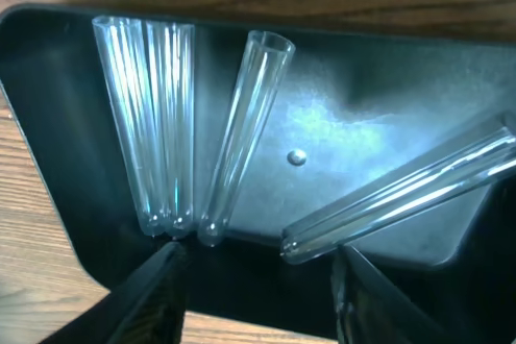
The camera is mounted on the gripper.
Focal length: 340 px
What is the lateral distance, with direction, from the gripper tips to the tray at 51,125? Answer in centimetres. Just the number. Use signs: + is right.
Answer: -7.7
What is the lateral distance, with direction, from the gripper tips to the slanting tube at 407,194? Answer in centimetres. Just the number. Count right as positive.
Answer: 6.4
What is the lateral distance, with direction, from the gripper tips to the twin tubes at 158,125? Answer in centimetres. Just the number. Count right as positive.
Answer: -4.6
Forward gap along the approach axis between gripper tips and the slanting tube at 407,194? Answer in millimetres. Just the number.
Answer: 53
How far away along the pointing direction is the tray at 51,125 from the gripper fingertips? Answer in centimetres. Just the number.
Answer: 4.0
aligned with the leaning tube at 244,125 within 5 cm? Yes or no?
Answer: Yes
